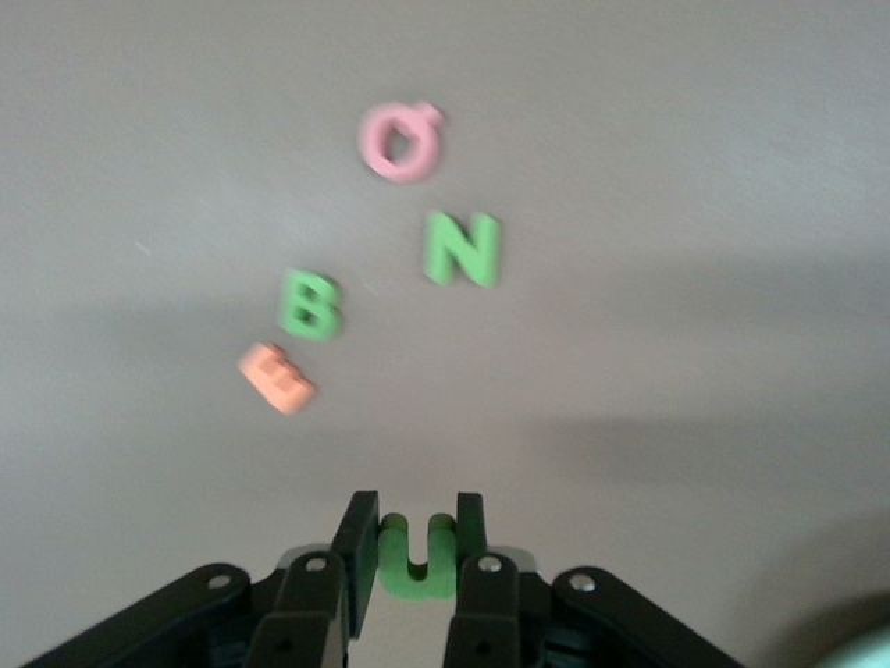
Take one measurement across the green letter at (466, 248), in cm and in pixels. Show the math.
True size ≈ 3.3 cm
Edge pixels: (426, 247), (498, 250)
Size in pixels = √((498 − 426)² + (250 − 247)²) = 72 px
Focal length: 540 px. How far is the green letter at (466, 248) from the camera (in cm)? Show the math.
Depth = focal length × true size / size in pixels = 540 × 3.3 / 72 = 24.8 cm
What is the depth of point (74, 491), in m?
0.314
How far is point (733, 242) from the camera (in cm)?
23.7
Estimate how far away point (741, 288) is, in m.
0.239
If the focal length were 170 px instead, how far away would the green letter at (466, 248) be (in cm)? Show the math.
Depth = focal length × true size / size in pixels = 170 × 3.3 / 72 = 7.8 cm
